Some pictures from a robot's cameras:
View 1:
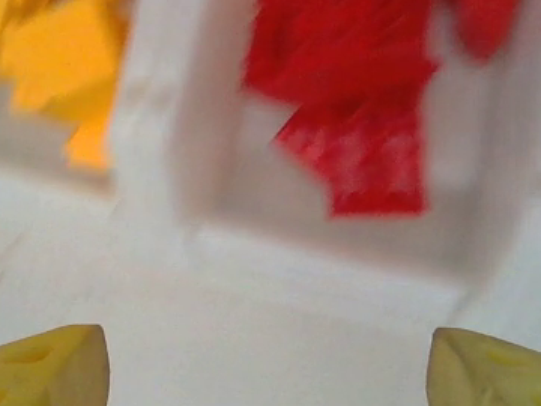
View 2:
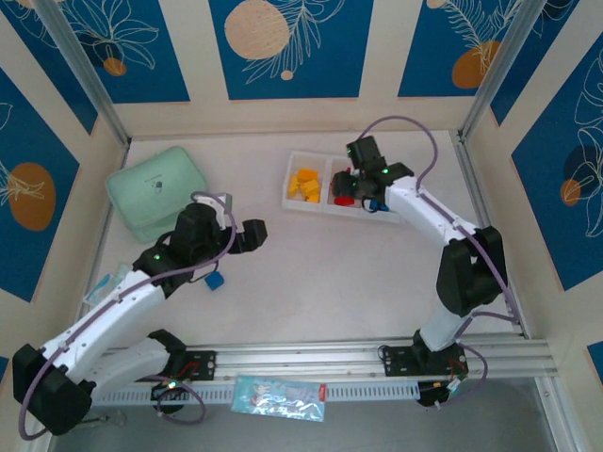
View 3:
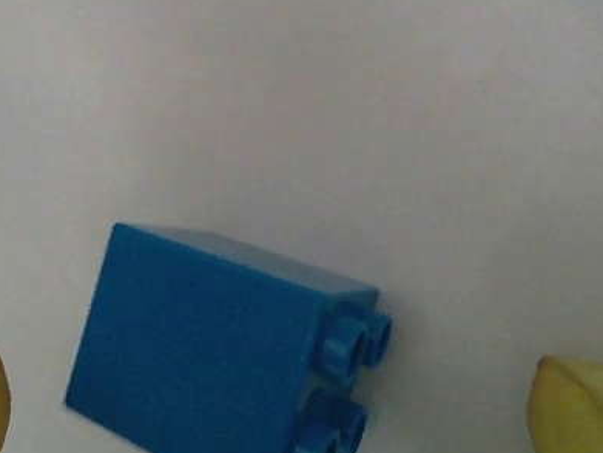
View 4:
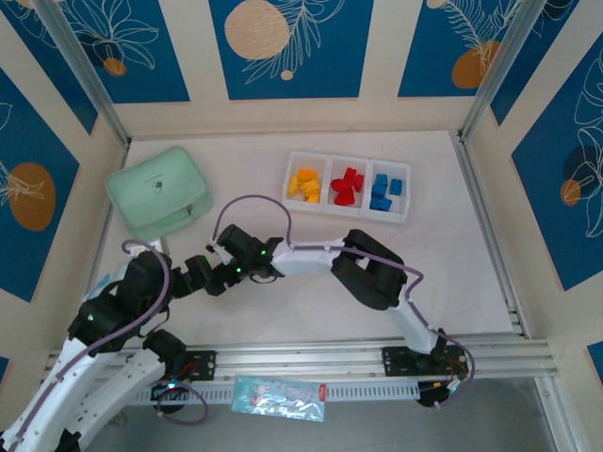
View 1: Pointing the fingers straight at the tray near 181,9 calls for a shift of 26mm left and 28mm up.
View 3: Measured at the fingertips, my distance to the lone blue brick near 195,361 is 13mm.
